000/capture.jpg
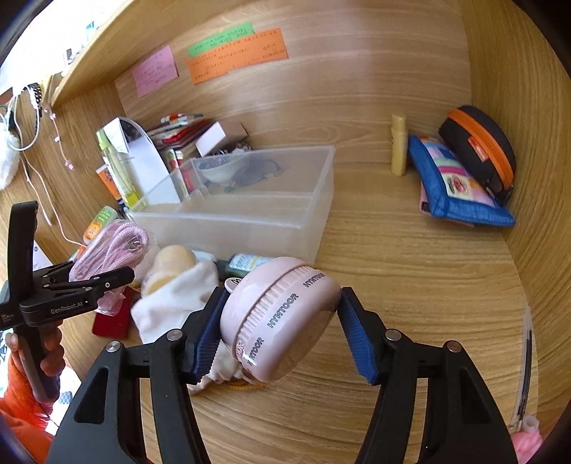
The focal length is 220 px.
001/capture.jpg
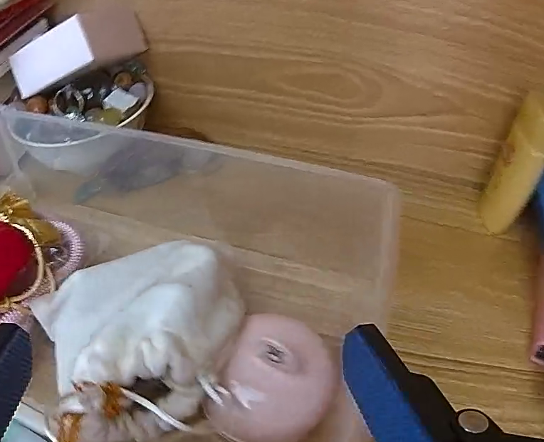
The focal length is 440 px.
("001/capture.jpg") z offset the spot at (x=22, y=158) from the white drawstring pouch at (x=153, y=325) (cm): 11.0
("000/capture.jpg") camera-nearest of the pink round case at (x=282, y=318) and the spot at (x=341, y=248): pink round case at (x=282, y=318)
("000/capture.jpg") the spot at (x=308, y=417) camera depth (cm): 11.6
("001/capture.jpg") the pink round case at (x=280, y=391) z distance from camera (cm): 17.1
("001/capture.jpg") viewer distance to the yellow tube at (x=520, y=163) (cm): 25.2
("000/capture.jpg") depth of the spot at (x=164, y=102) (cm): 38.9
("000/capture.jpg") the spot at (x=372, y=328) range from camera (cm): 7.9
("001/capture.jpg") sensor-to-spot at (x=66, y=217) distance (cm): 27.8
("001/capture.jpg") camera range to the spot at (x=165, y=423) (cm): 14.4
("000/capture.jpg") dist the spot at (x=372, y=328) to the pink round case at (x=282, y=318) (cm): 3.7
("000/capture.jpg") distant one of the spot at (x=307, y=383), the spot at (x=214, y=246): spot at (x=214, y=246)
